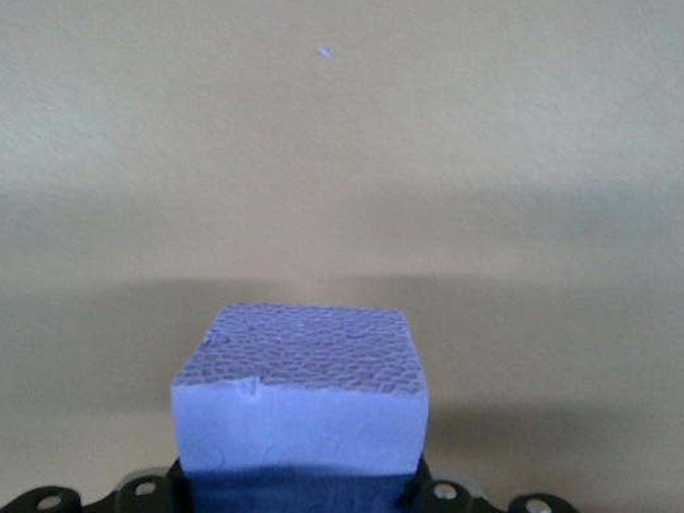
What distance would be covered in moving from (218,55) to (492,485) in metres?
0.283

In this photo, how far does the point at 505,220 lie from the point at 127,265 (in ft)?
0.657

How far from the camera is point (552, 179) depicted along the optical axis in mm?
269

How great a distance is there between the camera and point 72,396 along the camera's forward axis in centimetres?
26.8

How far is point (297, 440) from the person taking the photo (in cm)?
11.3

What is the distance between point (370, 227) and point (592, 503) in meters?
0.222

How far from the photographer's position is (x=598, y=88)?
0.860 ft

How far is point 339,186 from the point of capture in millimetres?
261

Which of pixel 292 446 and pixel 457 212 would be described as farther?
pixel 457 212

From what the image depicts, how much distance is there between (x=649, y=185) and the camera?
0.273 metres

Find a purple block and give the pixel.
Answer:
[300,388]

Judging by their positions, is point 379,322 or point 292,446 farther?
point 379,322

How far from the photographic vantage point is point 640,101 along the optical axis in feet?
0.870

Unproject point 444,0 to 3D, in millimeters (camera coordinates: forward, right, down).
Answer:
(249, 50, -125)

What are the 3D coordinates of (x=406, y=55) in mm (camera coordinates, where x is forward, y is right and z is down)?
(252, 32, -100)

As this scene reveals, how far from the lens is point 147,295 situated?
0.860ft

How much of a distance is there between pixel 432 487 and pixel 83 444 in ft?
0.765

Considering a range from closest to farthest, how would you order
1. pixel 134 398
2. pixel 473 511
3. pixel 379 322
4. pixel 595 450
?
1. pixel 473 511
2. pixel 379 322
3. pixel 134 398
4. pixel 595 450
